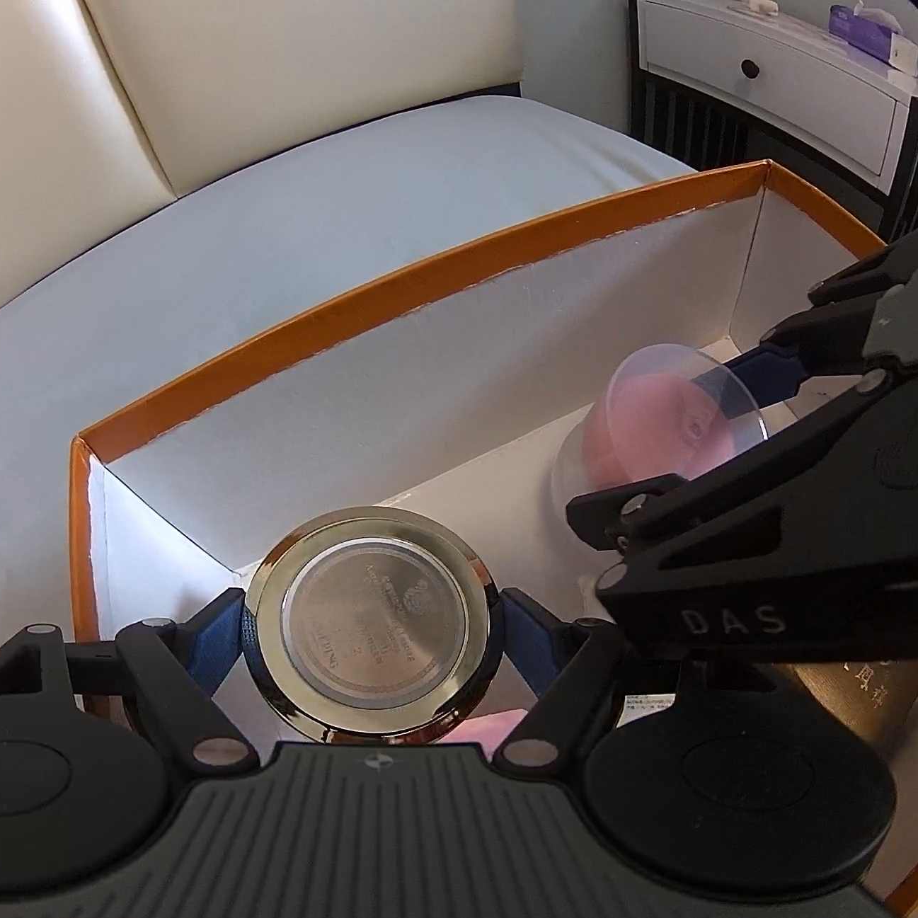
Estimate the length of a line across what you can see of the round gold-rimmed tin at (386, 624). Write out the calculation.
Real span ≈ 6.4 cm
Edge pixels: (244, 624), (500, 624)
Span in the image = 500 - 244 = 256 px
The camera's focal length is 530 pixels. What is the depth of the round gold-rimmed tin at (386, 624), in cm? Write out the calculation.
Depth = focal length · real span / span in the image = 530 · 6.4 / 256 = 13.2 cm
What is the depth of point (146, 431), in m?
0.168
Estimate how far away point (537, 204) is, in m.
0.347
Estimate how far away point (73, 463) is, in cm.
14.8
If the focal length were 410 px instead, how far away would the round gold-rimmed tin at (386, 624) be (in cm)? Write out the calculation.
Depth = focal length · real span / span in the image = 410 · 6.4 / 256 = 10.2 cm
